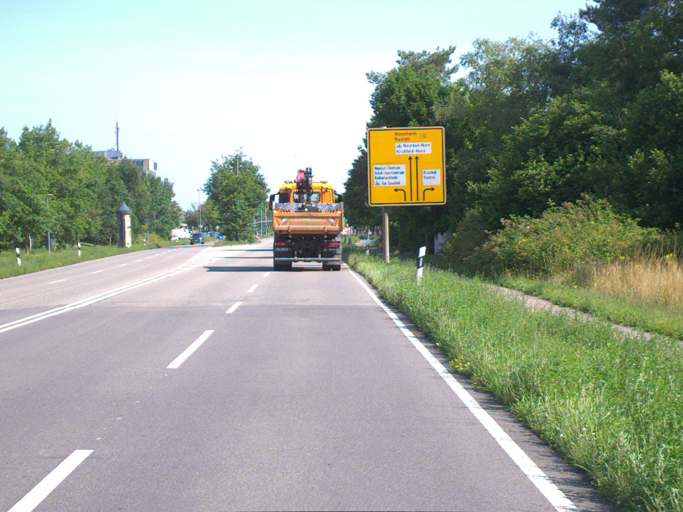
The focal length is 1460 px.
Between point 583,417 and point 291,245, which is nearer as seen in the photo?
point 583,417

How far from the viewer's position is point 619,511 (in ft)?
26.3

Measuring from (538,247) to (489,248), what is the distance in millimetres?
6935

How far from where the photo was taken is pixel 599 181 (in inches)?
1807

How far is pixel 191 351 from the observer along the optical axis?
18.5m

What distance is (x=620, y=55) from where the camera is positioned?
2125 inches

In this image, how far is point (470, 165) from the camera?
2859 inches

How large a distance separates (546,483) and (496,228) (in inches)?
1691

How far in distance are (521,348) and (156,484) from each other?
7.05 metres

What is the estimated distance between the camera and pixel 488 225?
5914 cm

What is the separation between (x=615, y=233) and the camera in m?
42.1

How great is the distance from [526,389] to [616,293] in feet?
50.7

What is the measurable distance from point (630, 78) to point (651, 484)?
160 feet

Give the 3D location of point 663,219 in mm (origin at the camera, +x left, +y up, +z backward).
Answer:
(-9710, 1110, -44089)

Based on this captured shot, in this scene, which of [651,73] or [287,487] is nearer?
[287,487]

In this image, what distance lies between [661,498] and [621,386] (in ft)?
14.6

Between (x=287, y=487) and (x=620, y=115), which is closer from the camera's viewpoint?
(x=287, y=487)

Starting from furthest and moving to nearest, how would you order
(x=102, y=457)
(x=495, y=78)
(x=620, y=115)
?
1. (x=495, y=78)
2. (x=620, y=115)
3. (x=102, y=457)

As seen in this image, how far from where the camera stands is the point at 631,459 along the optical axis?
807 centimetres

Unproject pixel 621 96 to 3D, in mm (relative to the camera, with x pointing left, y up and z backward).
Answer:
(-9800, 5539, -51109)

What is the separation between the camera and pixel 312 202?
5592 cm

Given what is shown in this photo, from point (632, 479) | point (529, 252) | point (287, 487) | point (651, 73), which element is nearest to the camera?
point (632, 479)

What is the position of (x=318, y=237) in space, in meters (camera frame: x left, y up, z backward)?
(0.84, 0.68, -52.44)
